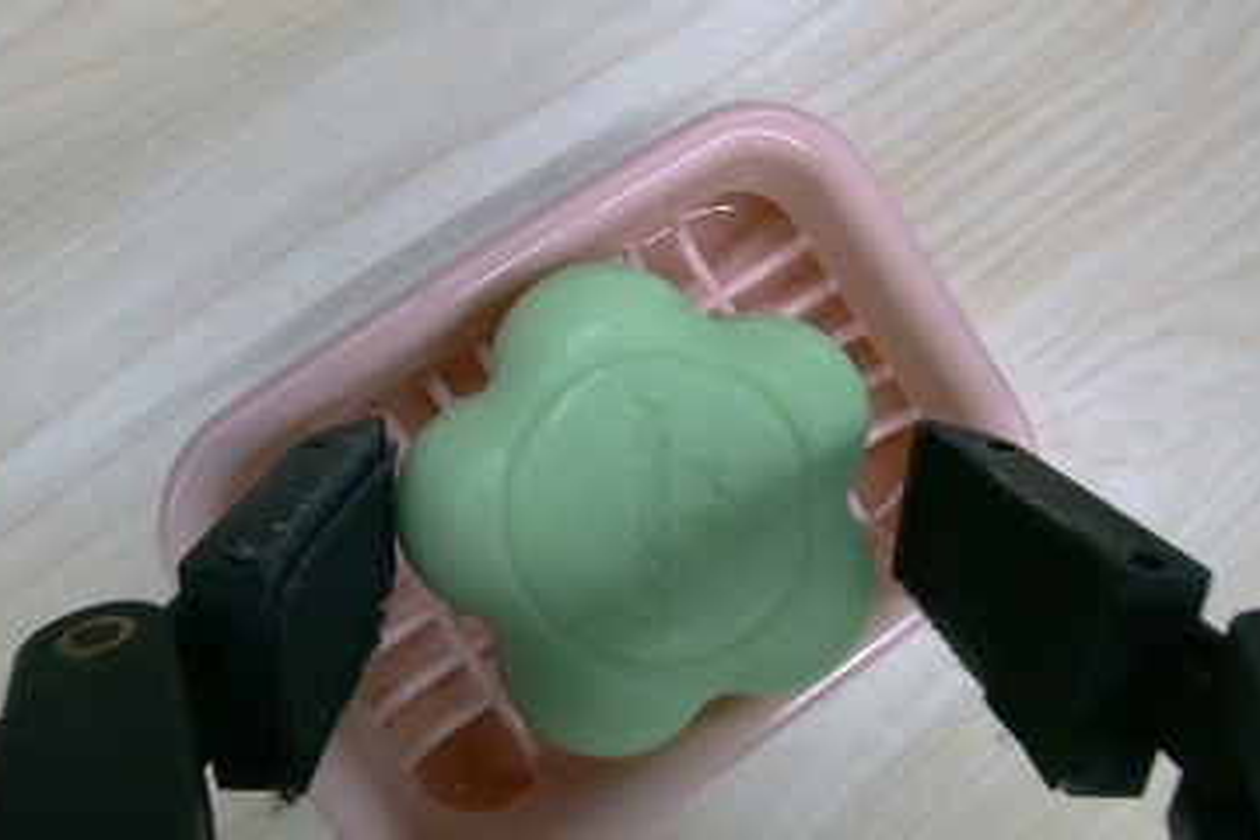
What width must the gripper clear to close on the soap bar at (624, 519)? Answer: Maybe 58 mm.
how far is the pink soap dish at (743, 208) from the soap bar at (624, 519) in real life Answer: The distance is about 69 mm.
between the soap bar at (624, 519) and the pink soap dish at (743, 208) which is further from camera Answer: I think the pink soap dish.
